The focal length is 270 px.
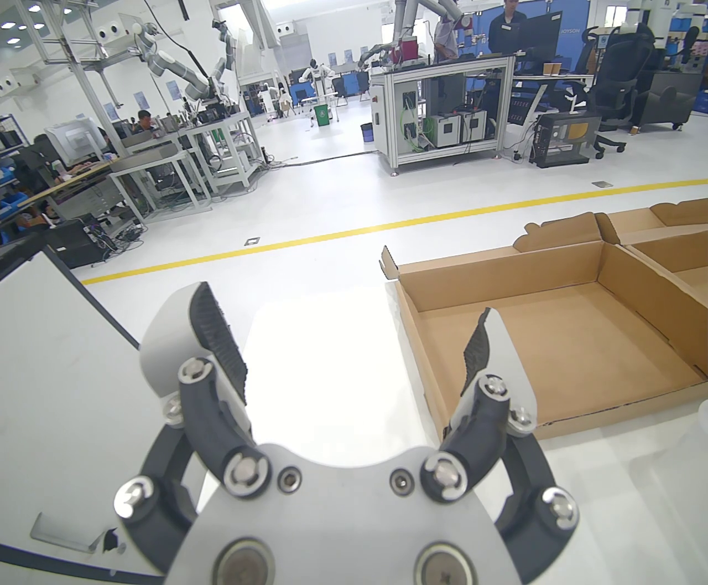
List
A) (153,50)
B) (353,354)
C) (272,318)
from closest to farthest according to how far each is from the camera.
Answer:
(353,354) < (272,318) < (153,50)

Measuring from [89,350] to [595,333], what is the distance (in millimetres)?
758

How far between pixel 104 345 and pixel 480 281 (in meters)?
0.65

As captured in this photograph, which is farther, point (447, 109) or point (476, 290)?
point (447, 109)

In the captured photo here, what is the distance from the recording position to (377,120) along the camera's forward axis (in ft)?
9.41

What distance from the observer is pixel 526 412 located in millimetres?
81

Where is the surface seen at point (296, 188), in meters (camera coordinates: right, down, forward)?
(-0.568, -1.259, 3.080)

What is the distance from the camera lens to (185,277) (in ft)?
6.60

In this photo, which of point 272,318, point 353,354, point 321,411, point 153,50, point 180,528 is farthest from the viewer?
point 153,50

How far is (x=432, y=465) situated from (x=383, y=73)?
10.336 ft

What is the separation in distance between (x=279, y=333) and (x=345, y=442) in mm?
204

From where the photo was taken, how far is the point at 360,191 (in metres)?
2.65

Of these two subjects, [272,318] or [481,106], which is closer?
[272,318]

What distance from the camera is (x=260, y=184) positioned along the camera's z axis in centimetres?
342.7

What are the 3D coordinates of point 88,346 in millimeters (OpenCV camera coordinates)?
(-429, 84, 418)

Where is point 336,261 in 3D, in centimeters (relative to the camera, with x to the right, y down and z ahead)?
(-5.9, -23.5, 181.4)

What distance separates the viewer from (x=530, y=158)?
258.9 cm

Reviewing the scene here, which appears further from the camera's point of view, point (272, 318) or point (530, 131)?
point (530, 131)

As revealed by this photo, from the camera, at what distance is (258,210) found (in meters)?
2.78

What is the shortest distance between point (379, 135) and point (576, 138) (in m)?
1.93

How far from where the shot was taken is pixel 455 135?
2.65m

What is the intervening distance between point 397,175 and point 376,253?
143.7 centimetres

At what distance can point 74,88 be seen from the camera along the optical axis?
10.606ft
